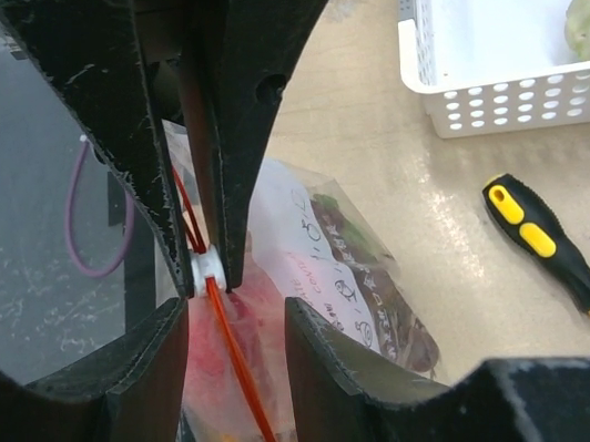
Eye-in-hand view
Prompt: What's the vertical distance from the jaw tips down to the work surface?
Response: 0.230 m

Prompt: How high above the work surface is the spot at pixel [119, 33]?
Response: 0.314 m

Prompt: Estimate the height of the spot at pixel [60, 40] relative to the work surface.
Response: 0.320 m

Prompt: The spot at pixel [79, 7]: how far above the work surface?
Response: 0.323 m

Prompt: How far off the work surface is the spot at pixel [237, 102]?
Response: 0.280 m

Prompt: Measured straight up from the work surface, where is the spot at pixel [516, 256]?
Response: 0.000 m

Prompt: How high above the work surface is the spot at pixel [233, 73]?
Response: 0.289 m

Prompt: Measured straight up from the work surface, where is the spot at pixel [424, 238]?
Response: 0.000 m

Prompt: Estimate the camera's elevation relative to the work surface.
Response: 0.361 m

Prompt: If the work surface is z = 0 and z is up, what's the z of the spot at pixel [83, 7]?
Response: 0.323 m

